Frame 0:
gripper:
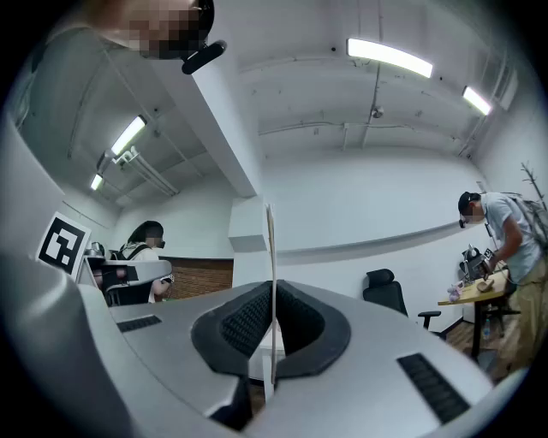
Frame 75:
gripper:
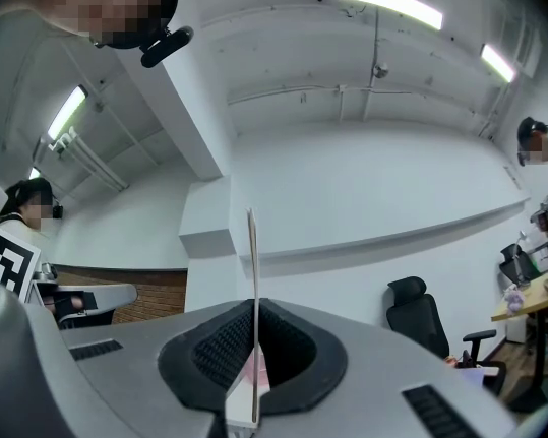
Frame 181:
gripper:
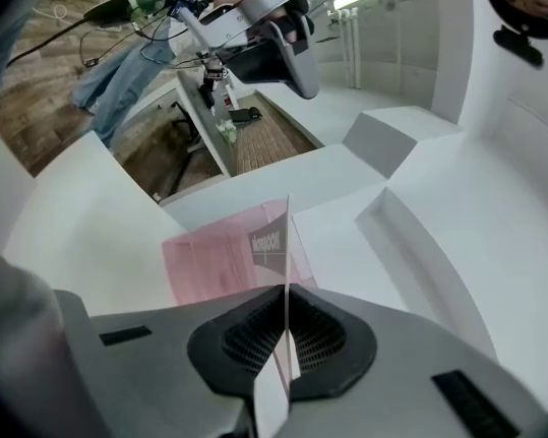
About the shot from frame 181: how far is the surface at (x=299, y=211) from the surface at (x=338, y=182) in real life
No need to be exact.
Estimated: 0.2 m.
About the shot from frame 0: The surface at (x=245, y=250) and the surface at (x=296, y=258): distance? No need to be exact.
The distance is about 0.6 m.
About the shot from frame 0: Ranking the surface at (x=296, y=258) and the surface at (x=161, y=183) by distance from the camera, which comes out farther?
The surface at (x=161, y=183) sits farther back.
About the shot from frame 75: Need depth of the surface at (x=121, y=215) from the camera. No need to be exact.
That's 1.6 m.
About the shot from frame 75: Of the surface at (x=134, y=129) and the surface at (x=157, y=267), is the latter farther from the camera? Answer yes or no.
no
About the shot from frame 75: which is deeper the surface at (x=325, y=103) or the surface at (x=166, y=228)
Probably the surface at (x=325, y=103).
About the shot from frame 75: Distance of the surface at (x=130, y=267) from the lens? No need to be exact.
About 1.2 m from the camera.
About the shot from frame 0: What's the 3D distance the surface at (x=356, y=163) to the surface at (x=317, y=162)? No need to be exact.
Roughly 0.6 m.
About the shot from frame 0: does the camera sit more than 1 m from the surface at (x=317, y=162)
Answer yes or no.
yes
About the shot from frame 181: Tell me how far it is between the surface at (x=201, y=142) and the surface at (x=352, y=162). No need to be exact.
Around 2.2 m.
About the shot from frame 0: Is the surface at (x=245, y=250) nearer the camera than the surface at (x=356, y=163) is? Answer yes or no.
yes
